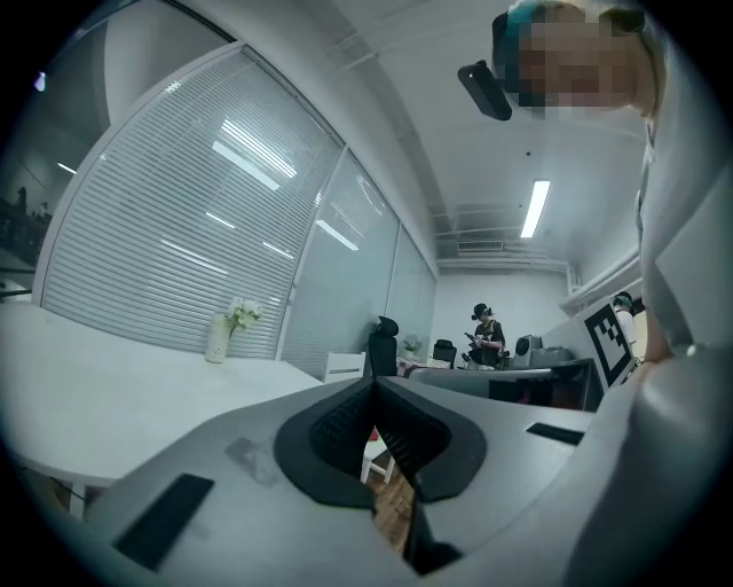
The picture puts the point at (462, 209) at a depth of 9.3ft.
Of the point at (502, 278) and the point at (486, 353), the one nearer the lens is the point at (486, 353).
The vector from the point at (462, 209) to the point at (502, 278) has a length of 6.3ft.
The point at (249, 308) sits 1.8ft from the camera.
